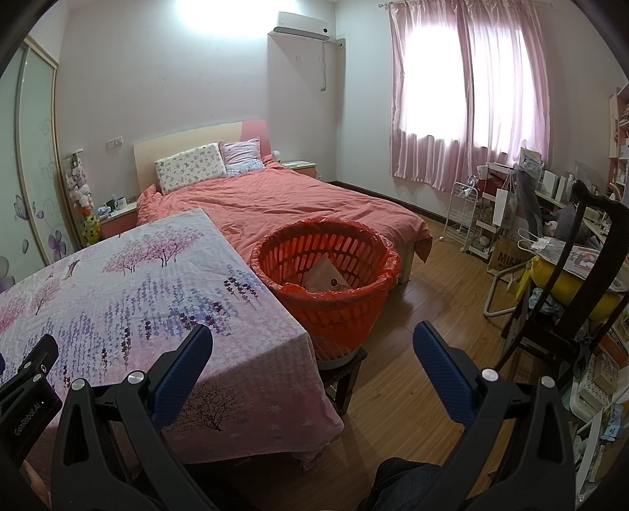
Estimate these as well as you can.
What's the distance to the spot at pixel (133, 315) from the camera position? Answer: 0.28 metres
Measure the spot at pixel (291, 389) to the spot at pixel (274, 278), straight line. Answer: 0.27 metres
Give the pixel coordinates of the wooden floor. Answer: (424, 315)
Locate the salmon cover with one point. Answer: (299, 204)
